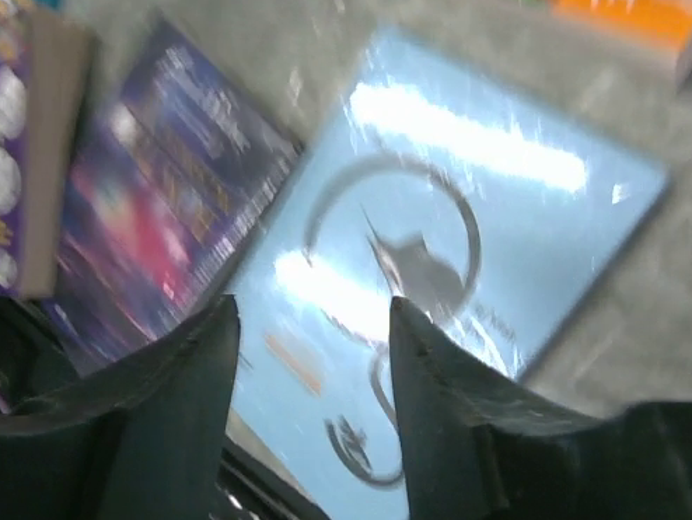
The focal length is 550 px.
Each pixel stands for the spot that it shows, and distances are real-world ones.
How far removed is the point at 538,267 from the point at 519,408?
166mm

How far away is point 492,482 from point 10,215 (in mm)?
404

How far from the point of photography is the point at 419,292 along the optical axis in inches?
10.10

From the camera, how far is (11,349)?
0.419 meters

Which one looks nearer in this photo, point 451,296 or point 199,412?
point 199,412

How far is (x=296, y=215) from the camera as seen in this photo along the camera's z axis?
0.293 meters

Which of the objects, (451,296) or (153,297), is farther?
(153,297)

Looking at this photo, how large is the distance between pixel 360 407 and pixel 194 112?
193mm

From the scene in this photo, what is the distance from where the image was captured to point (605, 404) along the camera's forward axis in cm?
23.0

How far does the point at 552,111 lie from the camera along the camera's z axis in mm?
232

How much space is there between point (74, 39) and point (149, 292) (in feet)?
0.660

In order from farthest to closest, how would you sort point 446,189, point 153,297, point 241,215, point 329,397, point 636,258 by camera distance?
point 153,297, point 241,215, point 329,397, point 446,189, point 636,258

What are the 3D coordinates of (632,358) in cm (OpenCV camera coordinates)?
(11.6, 4.0, 22.6)

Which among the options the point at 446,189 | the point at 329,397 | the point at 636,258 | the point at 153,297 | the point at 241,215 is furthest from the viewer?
the point at 153,297

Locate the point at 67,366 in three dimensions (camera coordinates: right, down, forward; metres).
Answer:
(-0.204, 0.078, 0.398)

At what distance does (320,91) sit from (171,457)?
247mm

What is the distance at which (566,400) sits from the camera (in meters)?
0.237

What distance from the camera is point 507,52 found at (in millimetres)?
252

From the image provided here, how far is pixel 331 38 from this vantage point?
0.982ft

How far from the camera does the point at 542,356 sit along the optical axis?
241mm

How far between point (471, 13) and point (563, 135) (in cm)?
8.0

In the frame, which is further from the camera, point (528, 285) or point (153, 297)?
point (153, 297)

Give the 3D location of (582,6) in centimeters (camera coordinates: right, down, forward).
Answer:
(9.0, -9.7, 20.8)
